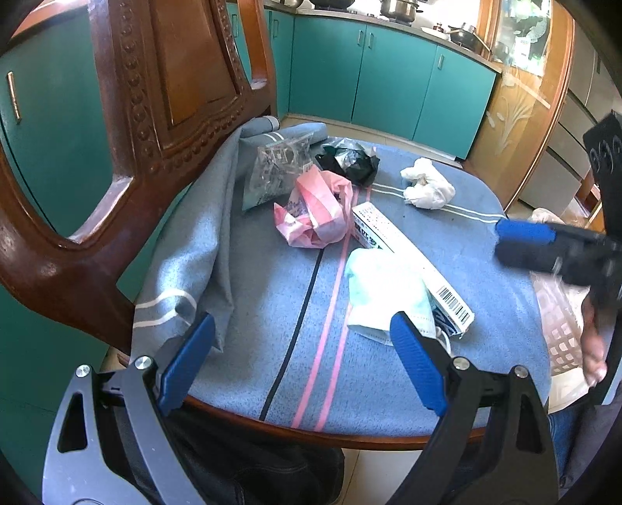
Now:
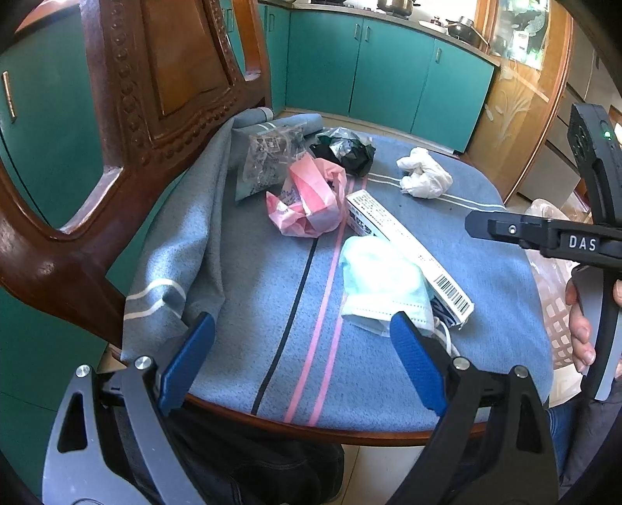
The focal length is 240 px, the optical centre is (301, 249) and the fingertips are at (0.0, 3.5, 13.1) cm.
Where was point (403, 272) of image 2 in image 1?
[406, 283]
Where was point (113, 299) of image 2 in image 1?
[121, 307]
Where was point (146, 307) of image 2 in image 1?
[157, 316]
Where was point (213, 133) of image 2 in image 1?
[221, 142]
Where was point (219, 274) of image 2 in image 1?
[228, 284]
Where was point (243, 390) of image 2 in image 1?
[252, 397]
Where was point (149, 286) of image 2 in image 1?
[160, 296]
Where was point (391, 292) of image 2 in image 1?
[395, 302]
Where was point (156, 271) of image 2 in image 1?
[167, 282]
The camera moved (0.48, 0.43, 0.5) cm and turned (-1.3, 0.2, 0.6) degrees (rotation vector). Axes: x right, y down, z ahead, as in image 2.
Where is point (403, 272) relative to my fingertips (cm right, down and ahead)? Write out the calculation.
In image 1: (406, 283)
Lens distortion: small
Corrected for the turn = (406, 283) rotated by (1.3, -0.2, -0.6) degrees = (405, 276)
Parallax in y = 276 - 272 = 4 px, too small to triangulate
Estimated depth ≈ 13.4 cm
Right of the camera ≈ 6.2 cm
Down from the camera ≈ 1.4 cm
From the fingertips = (right, down, depth) - fingertips = (6.2, 1.4, 13.4) - (0.0, 3.5, 13.1) = (6.2, -2.1, 0.3) cm
Between the fingers? no
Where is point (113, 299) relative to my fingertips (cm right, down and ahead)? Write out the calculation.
In image 1: (121, 307)
Lens distortion: too large to triangulate
Estimated depth ≈ 11.9 cm
Right of the camera ≈ -12.3 cm
Down from the camera ≈ 3.3 cm
From the fingertips = (right, down, depth) - fingertips = (-12.3, 3.3, 11.9) - (0.0, 3.5, 13.1) = (-12.3, -0.2, -1.2) cm
Between the fingers? no
